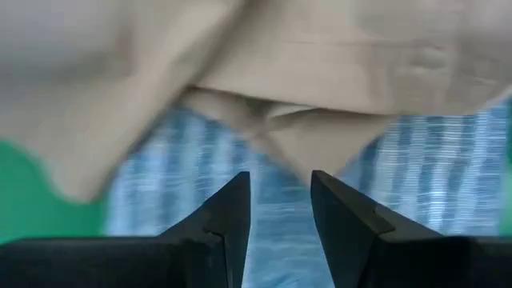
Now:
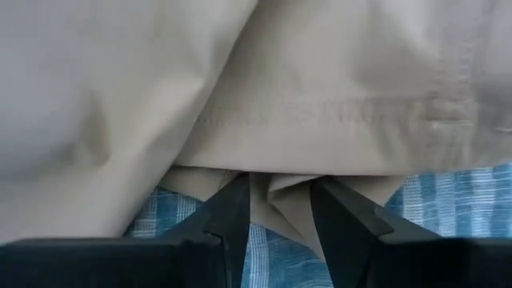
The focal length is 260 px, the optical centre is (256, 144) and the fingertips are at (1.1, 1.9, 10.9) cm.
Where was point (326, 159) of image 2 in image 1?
[323, 93]
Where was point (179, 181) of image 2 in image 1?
[193, 100]
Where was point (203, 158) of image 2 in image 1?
[216, 81]
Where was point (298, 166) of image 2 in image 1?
[298, 97]
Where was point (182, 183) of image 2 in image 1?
[195, 102]
